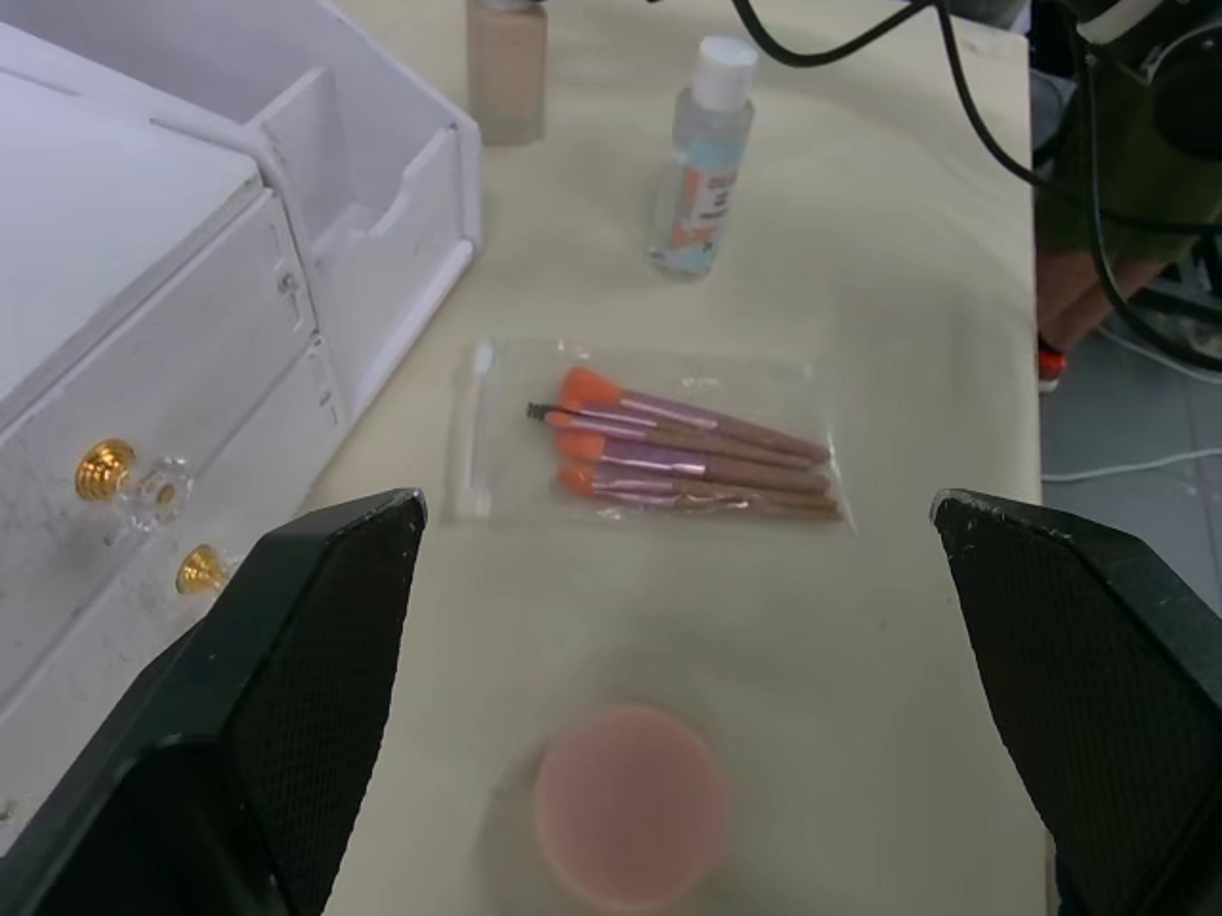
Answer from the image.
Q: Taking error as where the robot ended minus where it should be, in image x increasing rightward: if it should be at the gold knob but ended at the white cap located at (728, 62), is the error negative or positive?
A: positive
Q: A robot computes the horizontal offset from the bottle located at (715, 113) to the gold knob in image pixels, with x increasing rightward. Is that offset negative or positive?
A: negative
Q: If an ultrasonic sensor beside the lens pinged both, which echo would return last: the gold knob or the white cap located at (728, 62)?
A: the white cap
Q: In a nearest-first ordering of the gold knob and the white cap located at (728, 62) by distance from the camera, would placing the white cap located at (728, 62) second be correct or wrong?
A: correct
